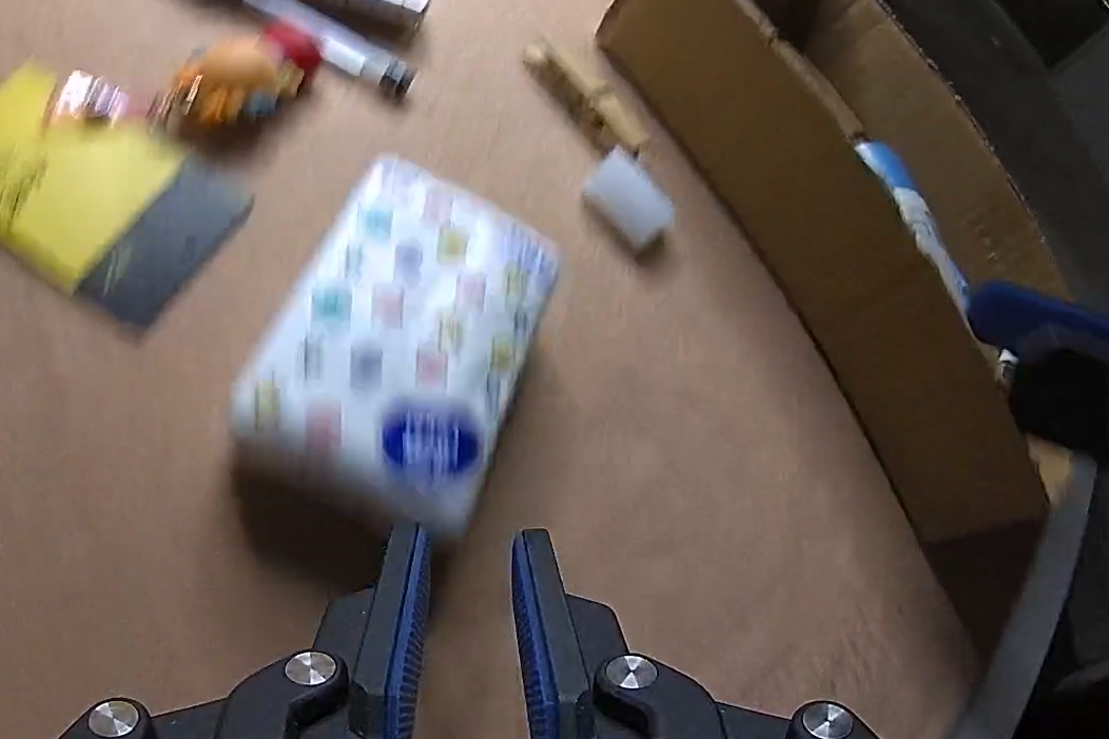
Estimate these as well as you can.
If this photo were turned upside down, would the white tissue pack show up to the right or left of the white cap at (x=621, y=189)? Right
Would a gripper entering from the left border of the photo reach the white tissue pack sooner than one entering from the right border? Yes
